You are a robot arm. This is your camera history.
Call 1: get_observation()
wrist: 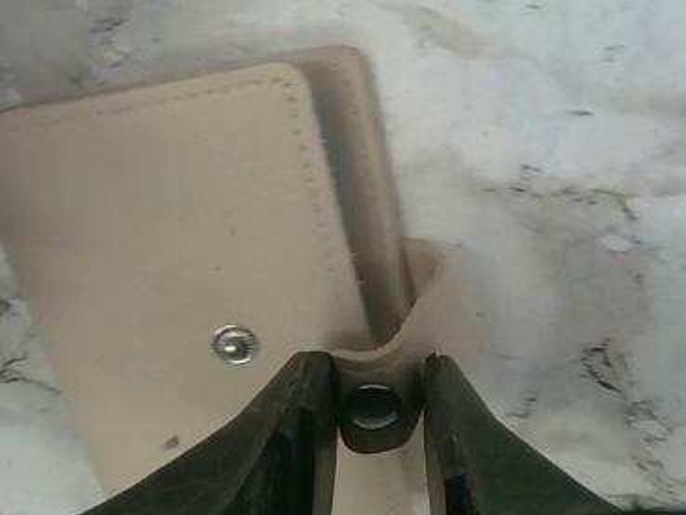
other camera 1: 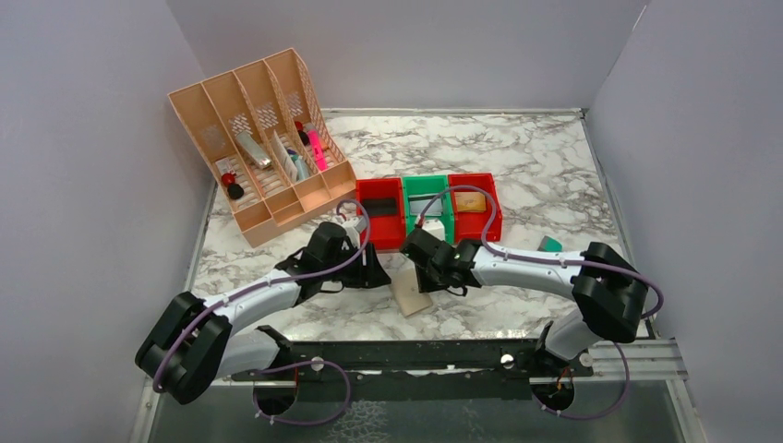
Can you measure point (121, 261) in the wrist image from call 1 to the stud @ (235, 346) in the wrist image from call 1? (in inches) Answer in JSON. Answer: {"estimate_in": 1.1}
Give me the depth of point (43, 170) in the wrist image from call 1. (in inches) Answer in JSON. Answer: {"estimate_in": 6.1}
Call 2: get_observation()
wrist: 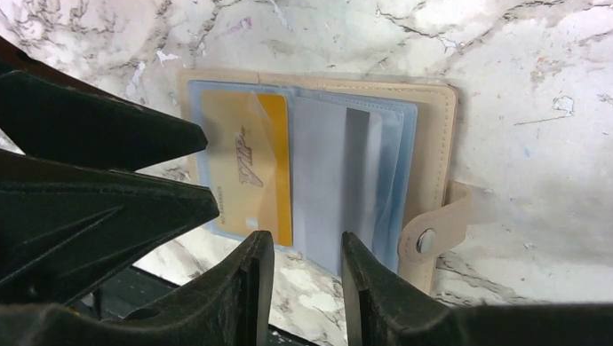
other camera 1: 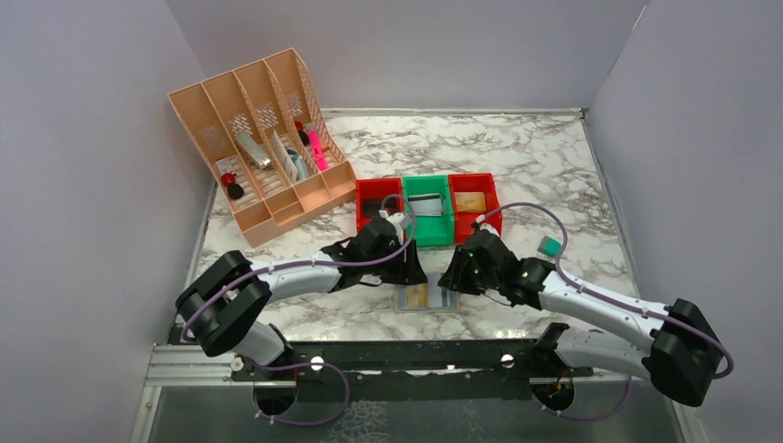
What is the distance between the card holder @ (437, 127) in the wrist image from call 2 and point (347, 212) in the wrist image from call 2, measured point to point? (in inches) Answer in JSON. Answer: {"estimate_in": 2.3}
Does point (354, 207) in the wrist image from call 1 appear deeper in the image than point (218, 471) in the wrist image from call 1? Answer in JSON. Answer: {"estimate": true}
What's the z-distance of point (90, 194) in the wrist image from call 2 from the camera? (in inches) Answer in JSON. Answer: {"estimate_in": 5.3}
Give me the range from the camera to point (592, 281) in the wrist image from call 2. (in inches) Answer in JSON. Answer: {"estimate_in": 5.9}
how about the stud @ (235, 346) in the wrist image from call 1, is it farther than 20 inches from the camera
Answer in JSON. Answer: {"estimate": false}
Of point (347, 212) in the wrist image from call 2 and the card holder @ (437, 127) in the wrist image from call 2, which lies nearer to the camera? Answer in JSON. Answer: {"estimate": "card holder @ (437, 127) in the wrist image from call 2"}
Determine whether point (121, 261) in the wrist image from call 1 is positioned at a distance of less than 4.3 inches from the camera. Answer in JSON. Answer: {"estimate": false}
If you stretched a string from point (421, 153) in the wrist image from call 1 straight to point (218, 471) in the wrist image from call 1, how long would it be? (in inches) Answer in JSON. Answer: {"estimate_in": 3.4}
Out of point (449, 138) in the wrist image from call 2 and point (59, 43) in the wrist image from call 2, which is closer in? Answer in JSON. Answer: {"estimate": "point (449, 138) in the wrist image from call 2"}
